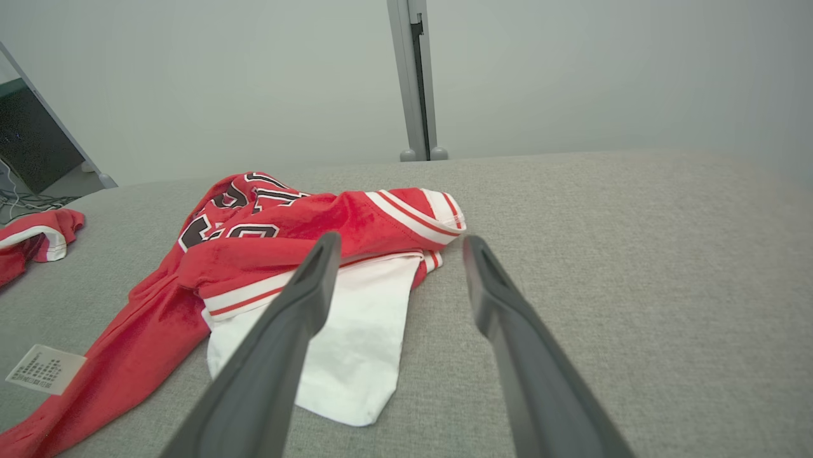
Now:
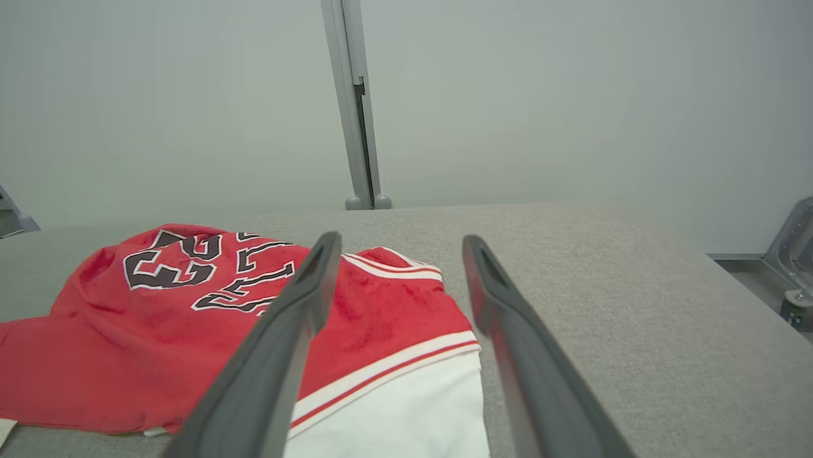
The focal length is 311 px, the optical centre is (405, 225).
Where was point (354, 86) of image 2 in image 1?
[411, 26]
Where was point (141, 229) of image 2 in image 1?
[209, 182]
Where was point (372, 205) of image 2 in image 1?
[428, 157]
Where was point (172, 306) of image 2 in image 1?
[252, 252]
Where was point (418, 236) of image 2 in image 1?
[491, 187]
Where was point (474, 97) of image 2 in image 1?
[548, 31]
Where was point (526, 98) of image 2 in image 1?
[610, 30]
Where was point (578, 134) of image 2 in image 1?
[670, 72]
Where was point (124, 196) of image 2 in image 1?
[188, 155]
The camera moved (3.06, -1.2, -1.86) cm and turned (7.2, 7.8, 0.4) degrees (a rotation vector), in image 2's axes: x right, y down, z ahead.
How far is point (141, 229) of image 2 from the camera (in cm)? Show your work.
In image 1: (209, 182)
Lens distortion: small
Without the rotation = (209, 182) rotated by (-7.2, -7.8, -0.4) degrees = (146, 221)
Parallax in y = 221 - 229 = -8 px, too small to triangulate
Depth by eye ≈ 45.1 cm
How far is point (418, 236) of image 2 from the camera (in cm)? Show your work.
In image 1: (491, 187)
Lens distortion: small
Without the rotation = (491, 187) rotated by (-7.2, -7.8, -0.4) degrees = (446, 226)
Parallax in x = 446 - 418 = 28 px
Pixels from centre = 446 - 405 = 41 px
Depth = (focal length * move right - pixels from centre * move ahead) / parallax = (311 * 3.06 - 41 * (-1.86)) / 28 = (951.66 - (-76.26)) / 28 = 1027.92 / 28 = 36.7 cm
